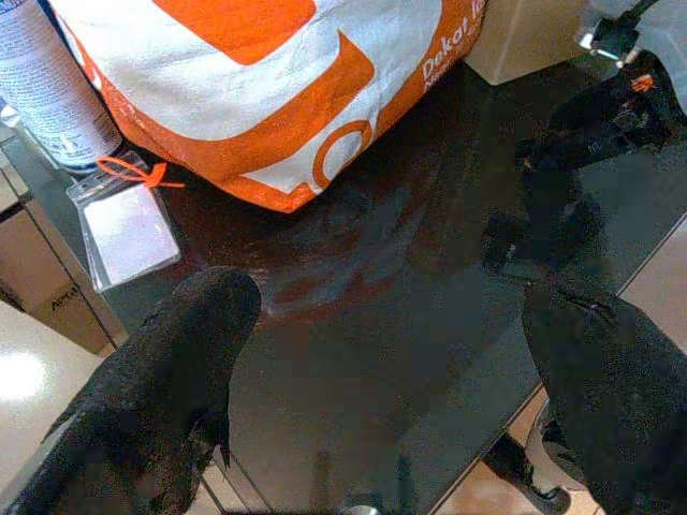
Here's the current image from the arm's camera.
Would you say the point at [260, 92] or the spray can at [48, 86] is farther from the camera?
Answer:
The spray can at [48, 86].
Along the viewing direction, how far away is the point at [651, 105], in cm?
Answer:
25.3 cm.
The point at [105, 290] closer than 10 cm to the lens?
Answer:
Nope.
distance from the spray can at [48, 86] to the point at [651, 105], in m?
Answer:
0.378 m.
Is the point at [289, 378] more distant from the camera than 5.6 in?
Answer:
Yep.
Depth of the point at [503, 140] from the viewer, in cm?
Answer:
36.4 cm.
